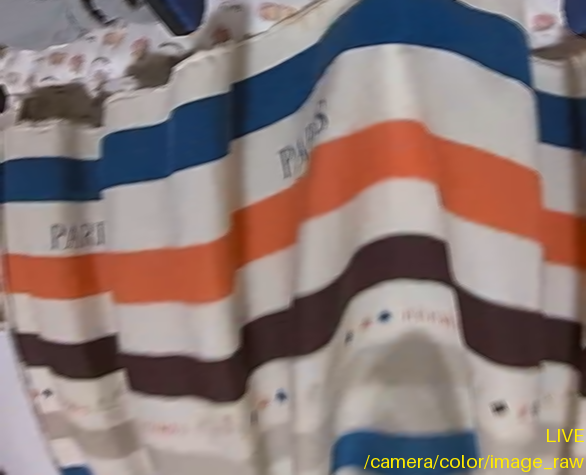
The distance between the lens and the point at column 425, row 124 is 37cm.
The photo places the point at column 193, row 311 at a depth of 46cm.
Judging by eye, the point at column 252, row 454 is 50cm from the camera.
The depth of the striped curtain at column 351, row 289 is 45cm.
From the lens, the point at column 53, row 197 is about 55cm away.
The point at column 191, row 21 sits 10cm from the camera.
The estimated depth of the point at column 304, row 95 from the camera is 45cm.
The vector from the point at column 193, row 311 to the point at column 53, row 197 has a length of 29cm.
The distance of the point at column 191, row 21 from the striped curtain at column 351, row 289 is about 38cm.
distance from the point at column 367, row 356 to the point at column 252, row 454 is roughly 20cm
